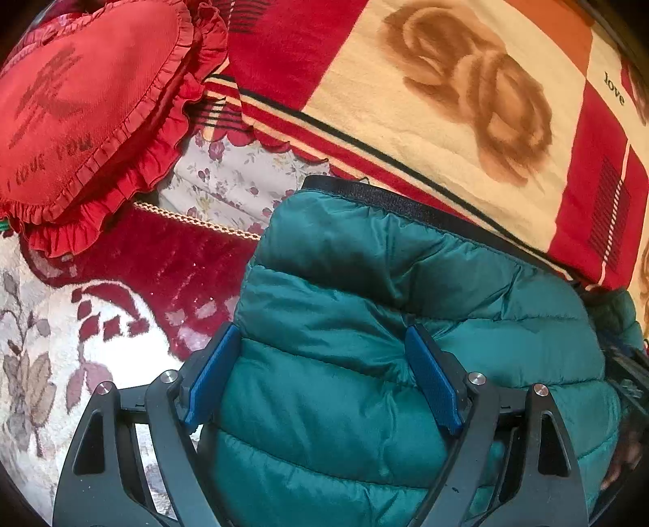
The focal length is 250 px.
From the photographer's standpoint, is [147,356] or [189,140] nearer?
[147,356]

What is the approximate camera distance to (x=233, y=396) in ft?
0.29

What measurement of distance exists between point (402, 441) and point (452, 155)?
209 mm

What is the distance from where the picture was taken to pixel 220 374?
0.09 m

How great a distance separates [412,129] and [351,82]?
2.63 inches

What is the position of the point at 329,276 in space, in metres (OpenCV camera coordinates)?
(0.004, 0.005, 0.116)

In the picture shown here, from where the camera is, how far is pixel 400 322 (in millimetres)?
116

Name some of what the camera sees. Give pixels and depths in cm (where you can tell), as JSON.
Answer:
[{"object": "teal quilted puffer jacket", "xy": [365, 292], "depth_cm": 11.6}, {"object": "red frilled heart cushion", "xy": [89, 106]}]

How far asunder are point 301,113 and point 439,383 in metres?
0.21

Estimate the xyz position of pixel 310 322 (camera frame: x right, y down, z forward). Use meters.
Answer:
(-0.005, 0.025, 0.107)

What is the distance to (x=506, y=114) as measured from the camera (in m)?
0.16

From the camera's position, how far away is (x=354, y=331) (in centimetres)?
10.9

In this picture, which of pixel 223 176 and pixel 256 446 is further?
pixel 223 176

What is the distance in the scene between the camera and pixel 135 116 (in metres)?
0.16

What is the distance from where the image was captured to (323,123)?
18.6 centimetres

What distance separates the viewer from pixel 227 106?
194 mm

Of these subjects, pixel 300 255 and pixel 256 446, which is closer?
pixel 256 446

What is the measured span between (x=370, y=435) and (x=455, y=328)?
0.07 metres
